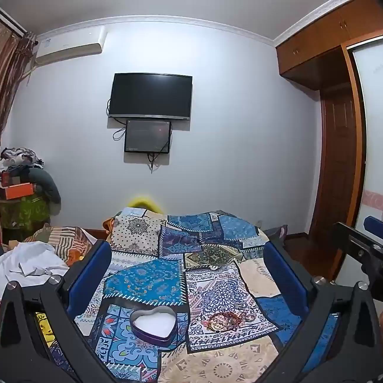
[INFO] the dark television near 150,96 vs point 259,312 farther: dark television near 150,96
[INFO] lens-to-point 304,165 distance (meters): 1.92
[INFO] point 331,106 distance from lens (meters): 1.56
